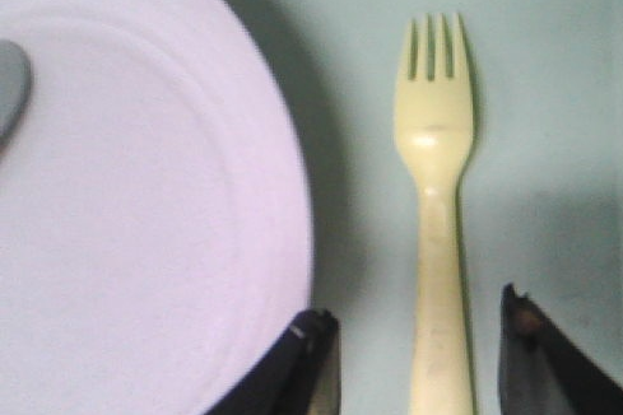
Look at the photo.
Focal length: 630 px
Which side of the image centre has room free of the plate near (157, 218), left or right? Right.
Where would the plate near (157, 218) land, bottom or top, once the image is given a quarter-turn counterclockwise? Bottom.
